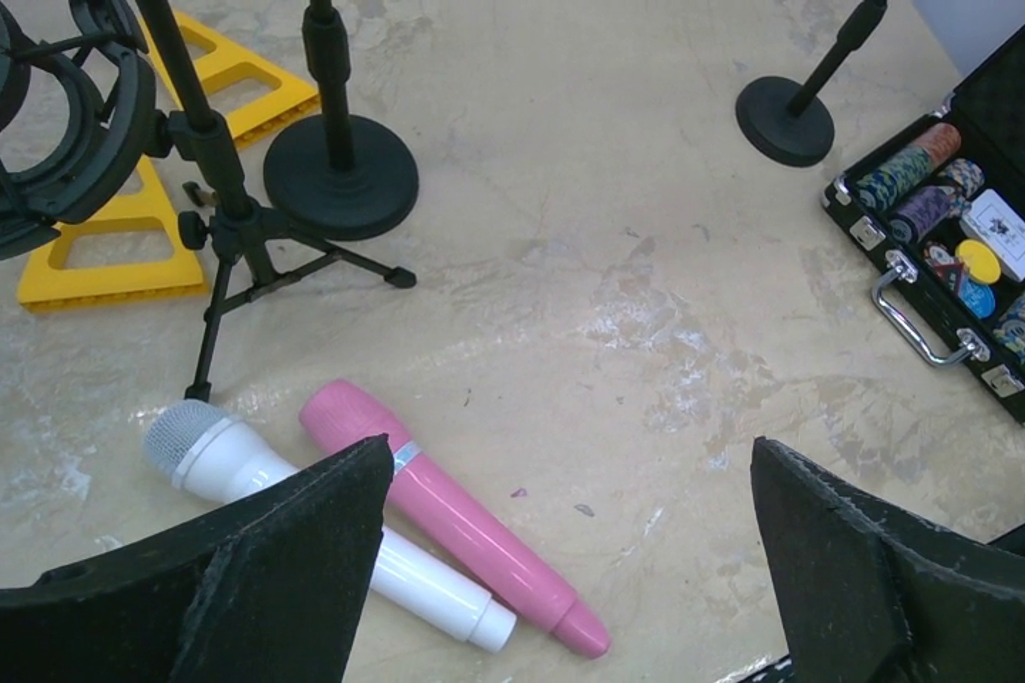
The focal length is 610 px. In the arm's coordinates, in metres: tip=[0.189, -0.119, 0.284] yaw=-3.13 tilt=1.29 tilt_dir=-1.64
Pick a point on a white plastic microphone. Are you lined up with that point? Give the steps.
White plastic microphone: at (227, 458)
Spot straight below the gripper: (476, 556)
Offset right in the image: about -0.141 m
Offset up in the image: about 0.045 m
Image right, in the arm's axes = (cos(yaw), sin(yaw)) = (cos(-3.13), sin(-3.13)) = (-1.000, -0.012)
Image up, in the arm's axes = (-sin(yaw), cos(yaw)) = (0.012, -1.000)
Move = offset right * image right + offset up * image up = -0.141 * (-1.000, -0.012) + 0.045 * (0.012, -1.000) = (0.142, -0.043) m
Goal = tip + move = (0.189, -0.119) + (0.142, -0.043) = (0.331, -0.162) m
Length of the move = sqrt(0.142^2 + (-0.043)^2) = 0.148 m
Lined up (within 0.02 m)? 0.148 >= 0.02, so no
